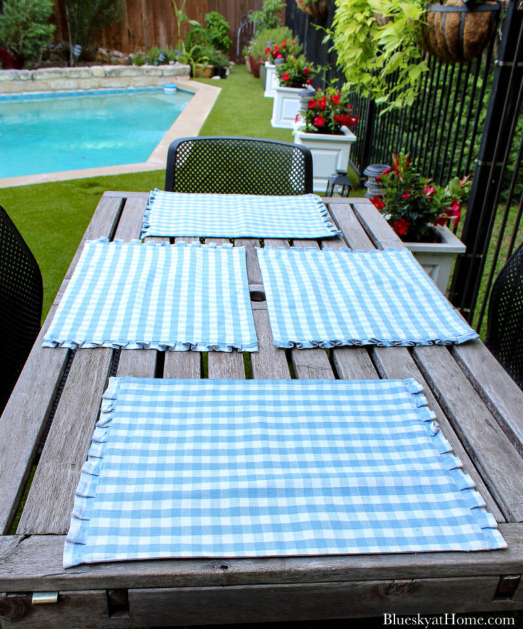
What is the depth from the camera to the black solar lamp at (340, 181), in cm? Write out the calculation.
Opposite edges: (342, 169), (342, 196)
Actual size across the view ~ 15.3 cm
Size in the image = 196 - 169 = 27 px
Focal length ~ 530 px
Depth = focal length * actual size / size in the image = 530 * 15.3 / 27 = 300.3 cm
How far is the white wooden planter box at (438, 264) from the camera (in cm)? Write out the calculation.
Opposite edges: (405, 242), (445, 294)
Actual size across the view ~ 31.6 cm
Size in the image = sqrt((445 - 405)**2 + (294 - 242)**2) = 66 px
Depth = focal length * actual size / size in the image = 530 * 31.6 / 66 = 253.8 cm
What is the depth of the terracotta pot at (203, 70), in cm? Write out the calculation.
Opposite edges: (193, 70), (213, 70)
Actual size across the view ~ 36.0 cm
Size in the image = 213 - 193 = 20 px
Depth = focal length * actual size / size in the image = 530 * 36.0 / 20 = 954.0 cm
